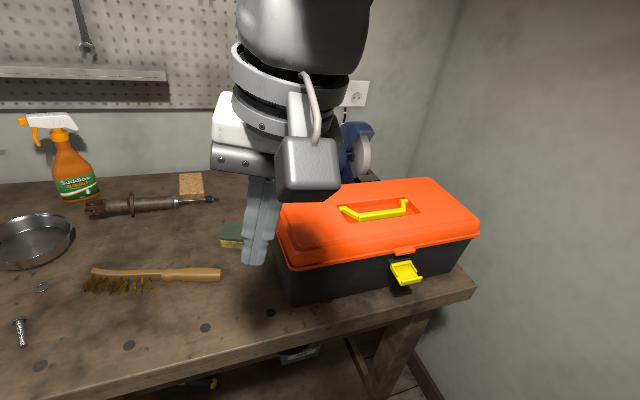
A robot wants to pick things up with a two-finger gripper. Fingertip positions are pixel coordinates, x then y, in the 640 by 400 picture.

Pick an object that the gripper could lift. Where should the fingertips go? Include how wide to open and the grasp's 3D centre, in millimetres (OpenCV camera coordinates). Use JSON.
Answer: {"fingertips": [[151, 299], [163, 267]], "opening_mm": 79, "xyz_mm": [-323, 164, 629]}

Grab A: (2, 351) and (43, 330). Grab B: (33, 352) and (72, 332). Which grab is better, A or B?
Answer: A

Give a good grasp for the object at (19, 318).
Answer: [[7, 339], [35, 326]]

